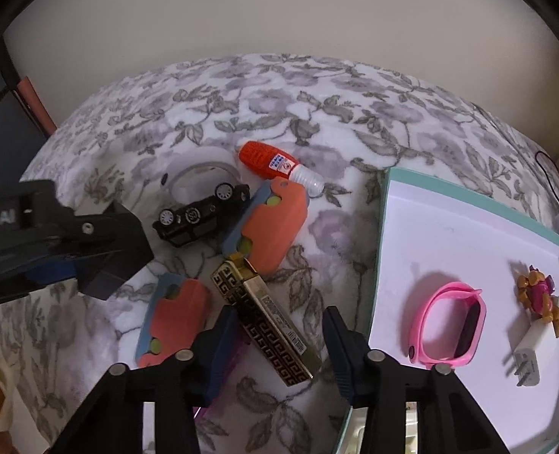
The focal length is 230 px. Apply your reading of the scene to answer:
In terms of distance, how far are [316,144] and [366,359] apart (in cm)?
18.5

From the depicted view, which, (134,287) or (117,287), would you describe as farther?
(134,287)

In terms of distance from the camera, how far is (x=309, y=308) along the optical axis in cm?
13.9

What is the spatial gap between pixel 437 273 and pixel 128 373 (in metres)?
0.185

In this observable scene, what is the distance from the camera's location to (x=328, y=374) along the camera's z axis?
4.60 inches

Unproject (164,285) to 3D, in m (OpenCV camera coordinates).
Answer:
(-0.076, 0.037, 0.136)

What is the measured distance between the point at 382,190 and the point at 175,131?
0.238m

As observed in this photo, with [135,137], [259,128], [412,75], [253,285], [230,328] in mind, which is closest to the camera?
[230,328]

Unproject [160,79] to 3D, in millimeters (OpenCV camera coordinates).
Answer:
(-249, -320, 376)

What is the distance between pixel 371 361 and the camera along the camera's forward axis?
0.067 m

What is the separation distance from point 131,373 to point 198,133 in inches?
9.54

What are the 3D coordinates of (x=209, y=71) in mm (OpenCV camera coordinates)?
(-125, -288, 345)

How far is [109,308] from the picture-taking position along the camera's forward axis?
0.147 m

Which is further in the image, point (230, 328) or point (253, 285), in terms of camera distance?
point (253, 285)

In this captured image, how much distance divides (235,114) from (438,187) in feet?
0.733

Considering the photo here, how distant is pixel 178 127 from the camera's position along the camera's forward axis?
252mm

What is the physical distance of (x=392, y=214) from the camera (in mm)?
163

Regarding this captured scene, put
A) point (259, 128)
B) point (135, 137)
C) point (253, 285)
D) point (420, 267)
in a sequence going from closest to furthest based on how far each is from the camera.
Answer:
point (253, 285), point (420, 267), point (259, 128), point (135, 137)

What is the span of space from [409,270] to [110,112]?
1.791ft

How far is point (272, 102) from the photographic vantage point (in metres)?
0.251

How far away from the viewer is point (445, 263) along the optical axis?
5.50 inches

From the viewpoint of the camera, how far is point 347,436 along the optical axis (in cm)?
9.1

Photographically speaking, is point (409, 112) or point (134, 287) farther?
point (409, 112)
